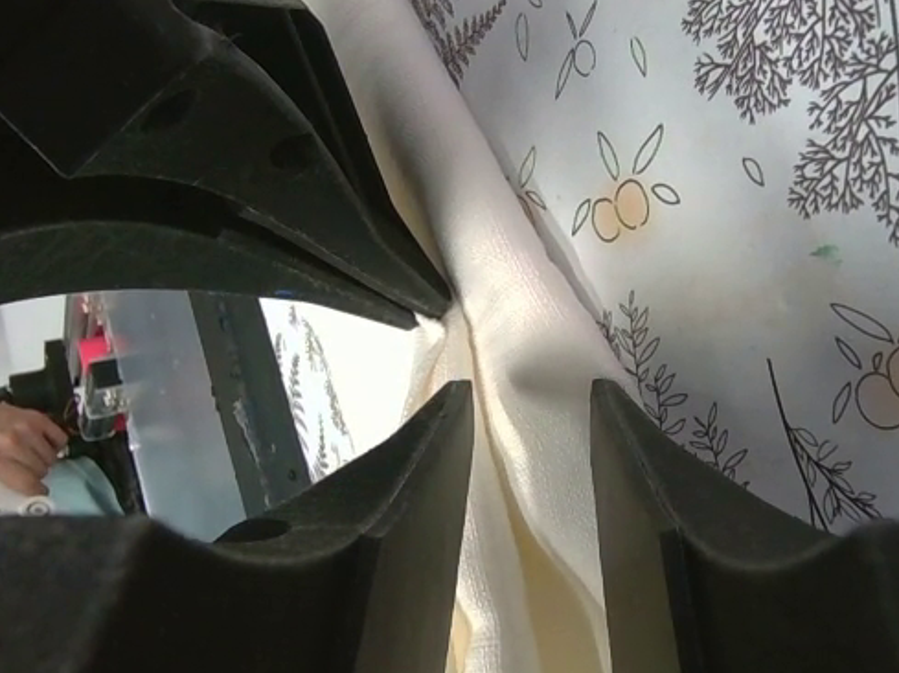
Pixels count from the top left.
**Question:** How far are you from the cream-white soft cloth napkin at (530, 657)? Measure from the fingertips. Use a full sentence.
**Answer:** Measured at the fingertips, my distance to the cream-white soft cloth napkin at (530, 657) is 6.5 centimeters.

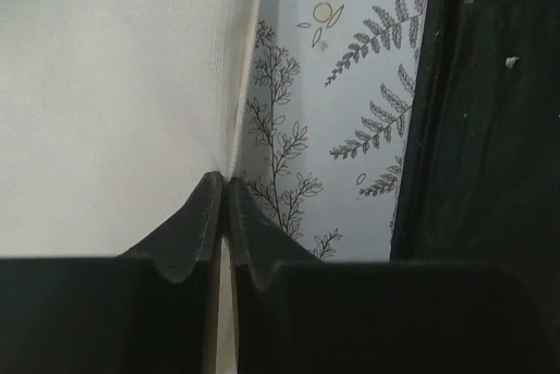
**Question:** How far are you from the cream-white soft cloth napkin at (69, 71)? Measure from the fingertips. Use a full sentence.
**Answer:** Measured at the fingertips, my distance to the cream-white soft cloth napkin at (69, 71) is 8.4 centimeters.

